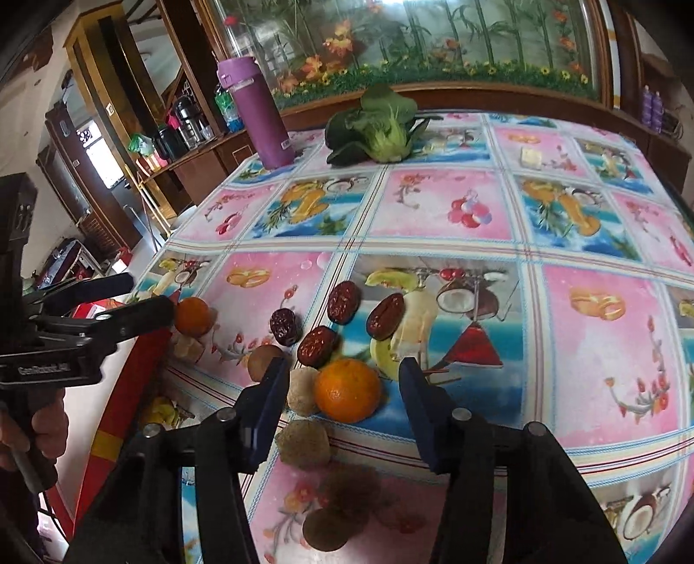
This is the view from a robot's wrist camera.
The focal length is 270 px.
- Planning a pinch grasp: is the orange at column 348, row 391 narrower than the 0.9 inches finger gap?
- no
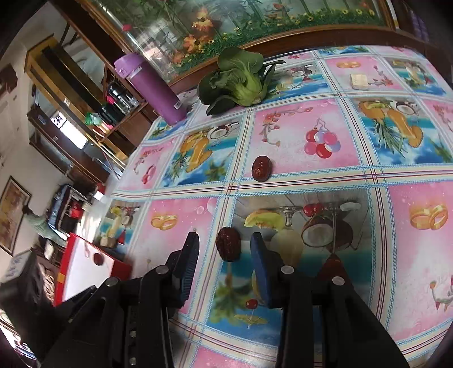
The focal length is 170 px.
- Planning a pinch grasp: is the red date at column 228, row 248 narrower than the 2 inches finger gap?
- yes
